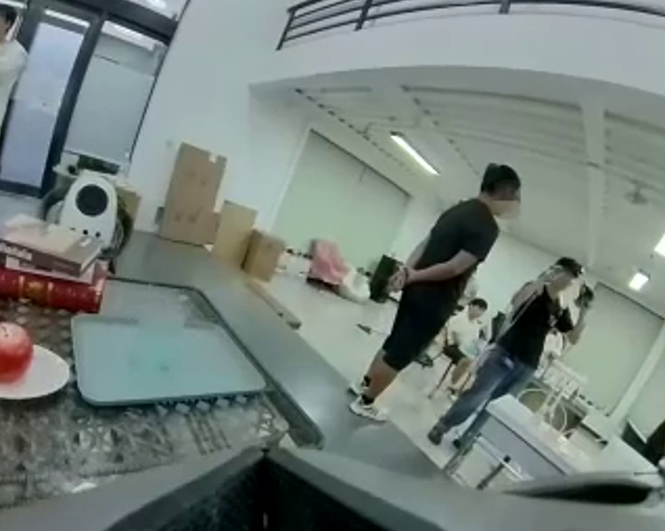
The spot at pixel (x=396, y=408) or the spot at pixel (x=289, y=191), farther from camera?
spot at pixel (x=289, y=191)
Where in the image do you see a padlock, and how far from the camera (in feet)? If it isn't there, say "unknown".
unknown
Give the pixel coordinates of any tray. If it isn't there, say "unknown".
(x=162, y=360)
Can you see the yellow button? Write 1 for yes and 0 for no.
0
